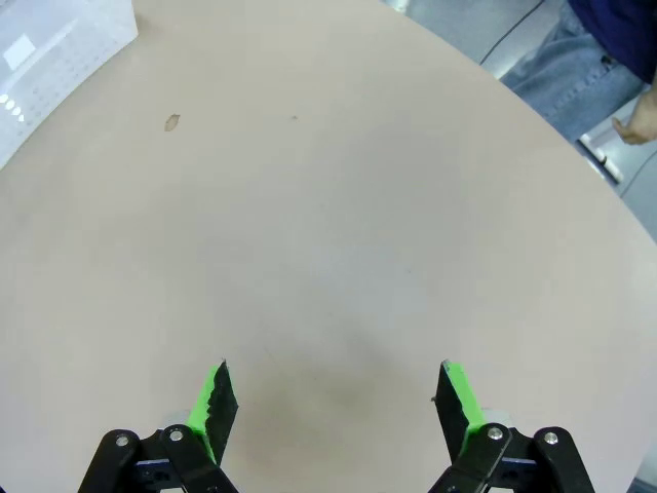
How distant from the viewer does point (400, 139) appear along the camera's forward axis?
0.287 meters

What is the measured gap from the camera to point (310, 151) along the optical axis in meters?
0.273

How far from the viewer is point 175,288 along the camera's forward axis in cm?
24.1

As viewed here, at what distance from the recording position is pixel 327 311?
10.01 inches

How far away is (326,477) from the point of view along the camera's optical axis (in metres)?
0.232

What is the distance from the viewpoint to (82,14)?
0.212 m

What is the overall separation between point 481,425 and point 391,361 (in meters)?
0.160

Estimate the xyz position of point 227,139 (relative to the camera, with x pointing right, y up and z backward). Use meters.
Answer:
(-0.080, 0.089, -0.266)

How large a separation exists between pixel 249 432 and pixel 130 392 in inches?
3.50

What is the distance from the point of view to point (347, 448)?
239 millimetres

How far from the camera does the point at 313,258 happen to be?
25.9cm

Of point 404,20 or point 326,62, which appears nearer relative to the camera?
point 326,62

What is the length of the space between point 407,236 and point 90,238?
23.8 cm

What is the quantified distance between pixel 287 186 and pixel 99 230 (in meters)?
0.147

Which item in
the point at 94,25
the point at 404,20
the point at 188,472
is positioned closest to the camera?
the point at 188,472

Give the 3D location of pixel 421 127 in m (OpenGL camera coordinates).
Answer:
(0.074, 0.108, -0.292)

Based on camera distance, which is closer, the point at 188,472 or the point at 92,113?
the point at 188,472

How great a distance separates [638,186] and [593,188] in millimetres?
1428

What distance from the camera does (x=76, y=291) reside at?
22.9 centimetres

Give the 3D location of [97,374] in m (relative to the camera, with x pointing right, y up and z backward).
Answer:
(-0.169, -0.084, -0.221)

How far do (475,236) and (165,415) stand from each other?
26.7 cm

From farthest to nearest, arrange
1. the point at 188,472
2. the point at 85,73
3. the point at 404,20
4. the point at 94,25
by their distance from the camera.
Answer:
the point at 404,20
the point at 85,73
the point at 94,25
the point at 188,472

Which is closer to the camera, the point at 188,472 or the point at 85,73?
the point at 188,472
